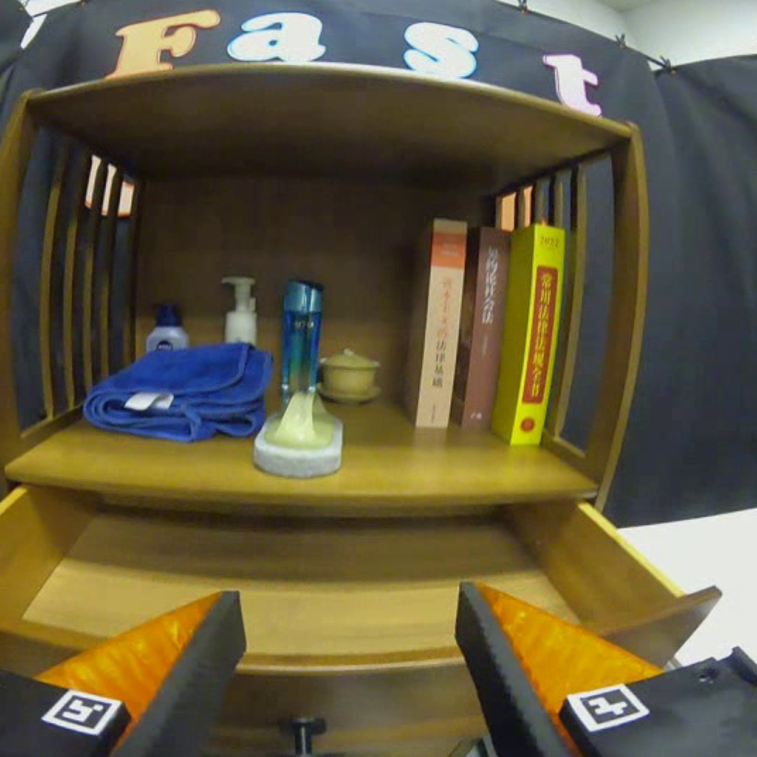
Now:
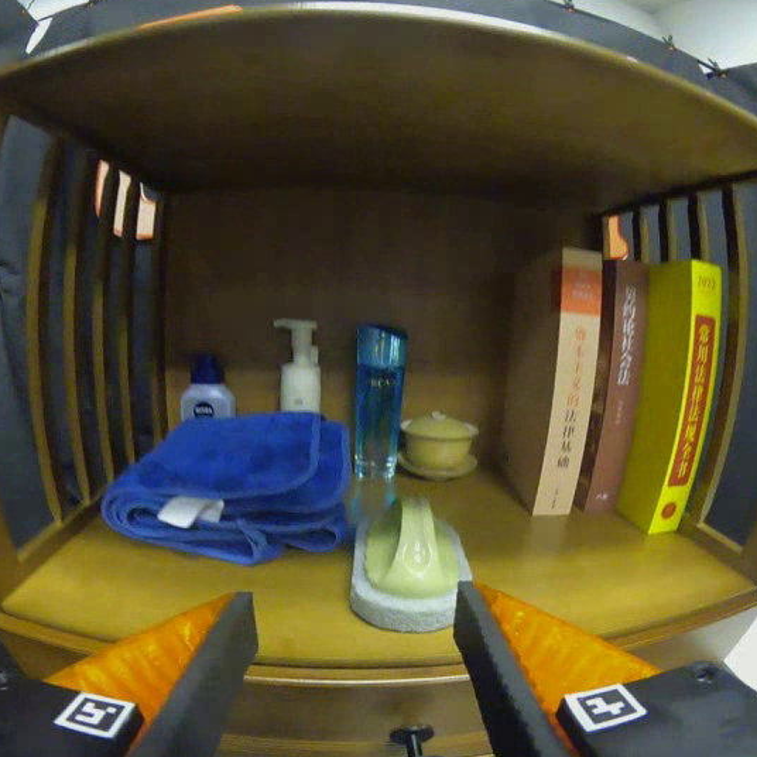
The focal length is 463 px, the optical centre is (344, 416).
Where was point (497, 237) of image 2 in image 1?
[404, 214]
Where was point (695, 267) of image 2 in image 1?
[538, 229]
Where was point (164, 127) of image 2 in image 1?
[145, 137]
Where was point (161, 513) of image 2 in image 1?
[127, 402]
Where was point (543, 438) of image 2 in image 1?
[421, 364]
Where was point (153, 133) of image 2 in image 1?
[137, 140]
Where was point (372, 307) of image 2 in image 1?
[298, 267]
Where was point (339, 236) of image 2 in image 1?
[275, 214]
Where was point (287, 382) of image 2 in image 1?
[230, 325]
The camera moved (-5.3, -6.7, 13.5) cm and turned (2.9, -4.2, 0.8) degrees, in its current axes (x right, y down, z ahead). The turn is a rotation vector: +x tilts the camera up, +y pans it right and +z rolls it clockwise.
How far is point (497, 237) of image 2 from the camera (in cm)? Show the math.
In image 1: (404, 214)
Lens distortion: too large to triangulate
Depth by eye ≈ 49.5 cm
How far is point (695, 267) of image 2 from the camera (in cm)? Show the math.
In image 1: (538, 229)
Lens distortion: too large to triangulate
Depth by eye ≈ 28.0 cm
